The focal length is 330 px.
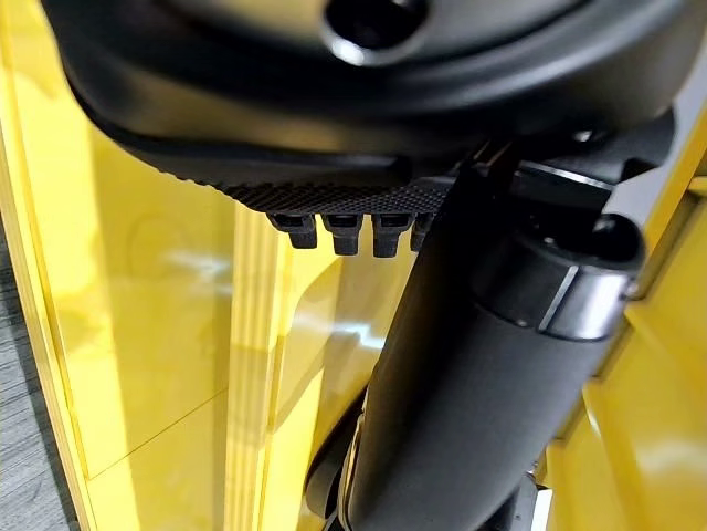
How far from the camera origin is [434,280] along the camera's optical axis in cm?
6.4

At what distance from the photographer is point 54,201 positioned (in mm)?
452

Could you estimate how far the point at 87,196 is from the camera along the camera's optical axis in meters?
0.48

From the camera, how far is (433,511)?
0.08m

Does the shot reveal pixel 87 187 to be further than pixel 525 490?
Yes

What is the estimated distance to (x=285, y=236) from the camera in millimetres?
243

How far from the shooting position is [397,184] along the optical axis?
65 millimetres

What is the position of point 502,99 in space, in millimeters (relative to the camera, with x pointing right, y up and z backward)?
(18, 25, -46)

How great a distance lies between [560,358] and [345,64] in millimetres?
58

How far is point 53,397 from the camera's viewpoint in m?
0.51

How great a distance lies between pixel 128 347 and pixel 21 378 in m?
0.23

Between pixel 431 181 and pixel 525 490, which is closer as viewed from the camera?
pixel 431 181

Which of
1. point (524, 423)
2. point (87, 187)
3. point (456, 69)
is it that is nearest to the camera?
point (456, 69)

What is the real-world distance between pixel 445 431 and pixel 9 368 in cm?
84.2

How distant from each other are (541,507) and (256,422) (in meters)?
0.24

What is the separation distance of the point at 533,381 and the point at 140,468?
88.0 cm

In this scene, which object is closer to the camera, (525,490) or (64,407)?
(525,490)

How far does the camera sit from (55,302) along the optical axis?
0.47 meters

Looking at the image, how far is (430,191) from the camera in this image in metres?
0.08

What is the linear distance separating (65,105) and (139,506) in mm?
766

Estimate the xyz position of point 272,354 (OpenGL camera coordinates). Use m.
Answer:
(-0.082, -0.063, -0.282)

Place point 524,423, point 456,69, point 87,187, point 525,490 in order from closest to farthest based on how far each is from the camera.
point 456,69 → point 524,423 → point 525,490 → point 87,187

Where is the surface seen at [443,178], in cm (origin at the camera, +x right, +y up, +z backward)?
(1.6, 2.2, -7.2)
